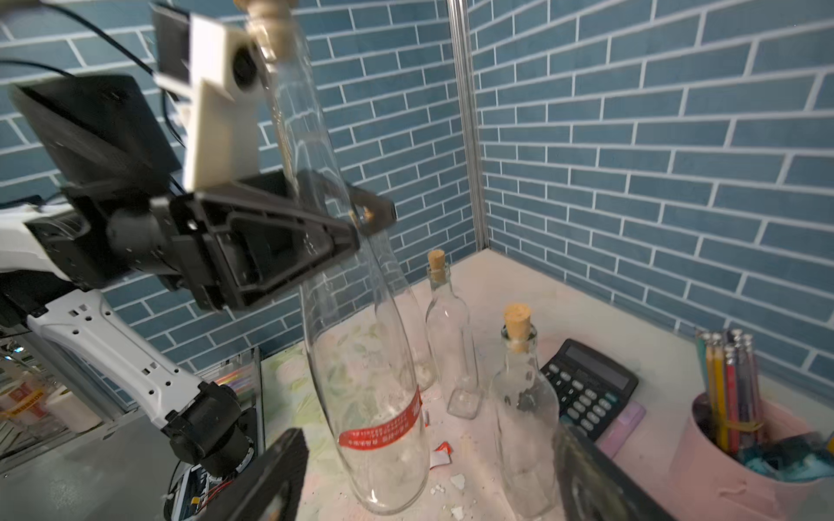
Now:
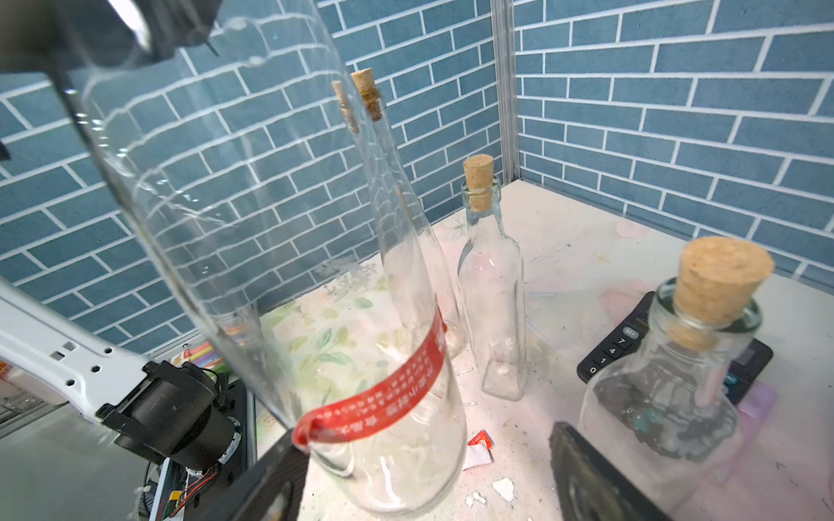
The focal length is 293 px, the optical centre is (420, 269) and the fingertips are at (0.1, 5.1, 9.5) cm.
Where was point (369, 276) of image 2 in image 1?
[363, 324]
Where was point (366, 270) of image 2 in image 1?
[361, 318]
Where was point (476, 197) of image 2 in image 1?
[435, 274]
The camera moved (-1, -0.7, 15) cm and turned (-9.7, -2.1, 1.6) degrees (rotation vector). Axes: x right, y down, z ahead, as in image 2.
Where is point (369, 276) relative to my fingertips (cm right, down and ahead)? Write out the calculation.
In image 1: (363, 324)
Lens distortion: small
With the camera's turn undone = (363, 324) rotated by (9.7, 2.1, -1.6) degrees = (376, 275)
Parallax in x = 376 - 369 = 7 px, too small to triangulate
Depth ≈ 9.1 cm
Right of the camera = (x - centre x) * depth / focal length = (369 - 420) * 9.1 / 293 = -1.6 cm
Down from the camera = (y - centre y) * depth / focal length = (276 - 269) * 9.1 / 293 = 0.2 cm
From the fingertips = (right, down, depth) - fingertips = (-1.6, 0.2, 9.1) - (0.1, 5.1, 9.5) = (-1.7, -4.9, -0.4) cm
If I closed now, would that point be between the fingertips? no
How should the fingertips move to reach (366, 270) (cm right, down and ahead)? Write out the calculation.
In image 1: (361, 318)
Lens distortion: small
With the camera's turn undone = (361, 318) rotated by (9.7, 2.1, -1.6) degrees = (374, 269)
Parallax in x = 374 - 366 = 8 px, too small to triangulate
Depth ≈ 9.0 cm
Right of the camera = (x - centre x) * depth / focal length = (366 - 420) * 9.0 / 293 = -1.7 cm
Down from the camera = (y - centre y) * depth / focal length = (270 - 269) * 9.0 / 293 = 0.0 cm
From the fingertips = (right, down, depth) - fingertips = (-1.7, 0.0, 9.0) - (0.1, 5.1, 9.5) = (-1.8, -5.1, -0.5) cm
If I closed now, would that point be between the fingertips? no
